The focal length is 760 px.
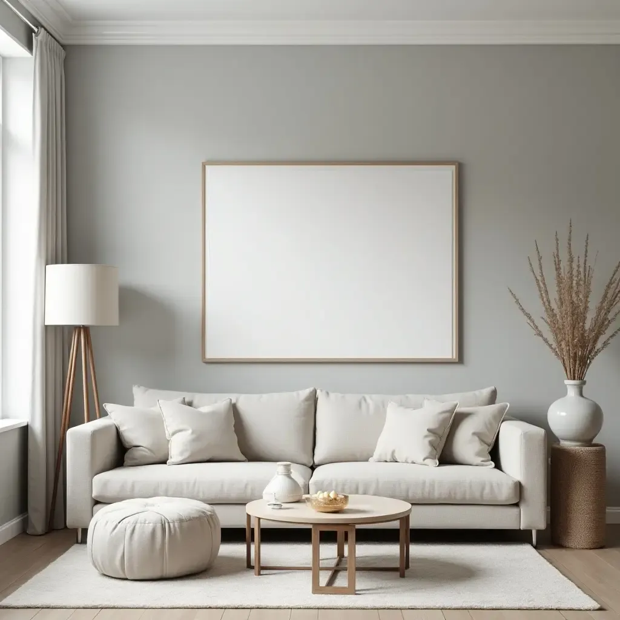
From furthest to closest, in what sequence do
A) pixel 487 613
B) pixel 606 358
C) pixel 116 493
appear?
pixel 606 358, pixel 116 493, pixel 487 613

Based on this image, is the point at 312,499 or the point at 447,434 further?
the point at 447,434

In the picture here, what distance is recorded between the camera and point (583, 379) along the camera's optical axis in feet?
14.9

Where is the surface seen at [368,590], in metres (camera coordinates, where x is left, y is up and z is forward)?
(-0.26, -1.25, 3.42)

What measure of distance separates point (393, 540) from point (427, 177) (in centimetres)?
234

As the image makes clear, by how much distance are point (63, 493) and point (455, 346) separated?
2690mm

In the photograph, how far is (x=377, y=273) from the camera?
5094 millimetres

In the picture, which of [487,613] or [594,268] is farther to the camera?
[594,268]

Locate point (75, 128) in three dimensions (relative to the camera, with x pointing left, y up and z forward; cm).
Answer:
(158, 123, 516)

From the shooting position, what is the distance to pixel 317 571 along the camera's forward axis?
336 centimetres

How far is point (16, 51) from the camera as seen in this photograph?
468 centimetres

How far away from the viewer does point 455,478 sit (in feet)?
13.6

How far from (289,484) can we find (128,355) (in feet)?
6.21

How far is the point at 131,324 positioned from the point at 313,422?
1.40 metres

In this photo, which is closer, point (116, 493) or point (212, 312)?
point (116, 493)

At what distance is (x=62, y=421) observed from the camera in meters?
4.77

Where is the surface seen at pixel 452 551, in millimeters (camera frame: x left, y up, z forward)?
(-761, -1291, 4074)

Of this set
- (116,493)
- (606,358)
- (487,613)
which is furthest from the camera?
(606,358)

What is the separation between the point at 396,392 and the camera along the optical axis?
200 inches

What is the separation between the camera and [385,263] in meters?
5.09

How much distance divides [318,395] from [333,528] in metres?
1.51

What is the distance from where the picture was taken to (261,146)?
5.12m

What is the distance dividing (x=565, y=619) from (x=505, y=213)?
276cm
